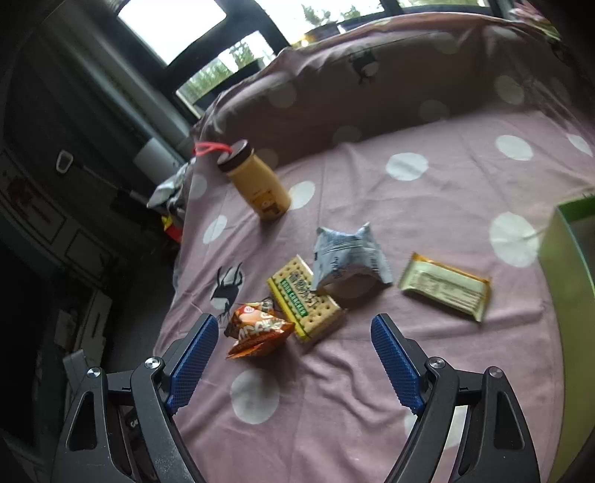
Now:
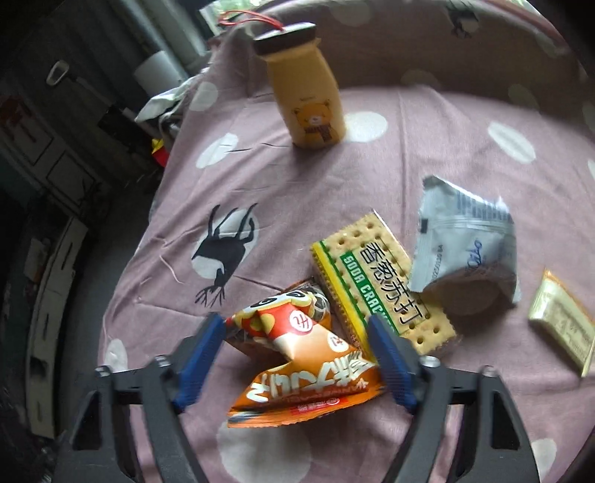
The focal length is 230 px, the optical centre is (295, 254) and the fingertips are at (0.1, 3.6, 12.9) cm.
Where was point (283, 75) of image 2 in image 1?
[239, 182]
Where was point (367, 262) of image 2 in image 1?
[292, 281]
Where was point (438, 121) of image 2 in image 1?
[348, 175]
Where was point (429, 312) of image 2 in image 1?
[323, 299]
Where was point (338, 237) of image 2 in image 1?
[279, 273]
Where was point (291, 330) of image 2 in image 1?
[243, 313]
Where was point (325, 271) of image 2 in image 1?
[273, 291]
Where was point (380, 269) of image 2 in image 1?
[298, 284]
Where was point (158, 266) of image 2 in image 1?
[190, 309]
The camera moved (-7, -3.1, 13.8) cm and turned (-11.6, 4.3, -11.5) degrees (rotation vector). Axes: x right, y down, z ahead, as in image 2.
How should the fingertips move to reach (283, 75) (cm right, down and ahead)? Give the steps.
Match in image 1: (239, 182)
Lens distortion: large, but it has little effect on this depth
With the camera's turn undone = (239, 182) rotated by (11.6, -4.3, 11.5) degrees = (236, 112)
Disparity in x = 236 - 283 = -47 px
Pixels from centre = 236 - 295 = -59 px
Depth = (focal length * move right - pixels from centre * move ahead) / disparity = (230 * (-7) - (-59) * 13.8) / (-47) = (-1610 - (-814.2)) / (-47) = -795.8 / (-47) = 16.9 cm
Right of the camera ~ -1.1 cm
Down from the camera ~ -17.0 cm
From the fingertips = (right, down, depth) - fingertips = (-1.1, -17.0, 16.9) - (0.1, 3.6, 12.9) = (-1.2, -20.6, 4.0) cm
Would the fingertips close on that exact spot? no
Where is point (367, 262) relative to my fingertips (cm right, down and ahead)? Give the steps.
Match in image 1: (292, 281)
Lens distortion: small
With the camera's turn undone = (292, 281) rotated by (11.6, -4.3, 11.5) degrees = (274, 232)
Disparity in x = 274 - 367 = -93 px
Pixels from centre = 274 - 295 = -21 px
Depth = (focal length * move right - pixels from centre * move ahead) / disparity = (230 * (-7) - (-21) * 13.8) / (-93) = (-1610 - (-289.8)) / (-93) = -1320.2 / (-93) = 14.2 cm
Right of the camera ~ 4.6 cm
Down from the camera ~ 0.5 cm
From the fingertips = (right, down, depth) - fingertips = (4.6, 0.5, 14.2) - (0.1, 3.6, 12.9) = (4.5, -3.1, 1.3) cm
Would the fingertips close on that exact spot? no
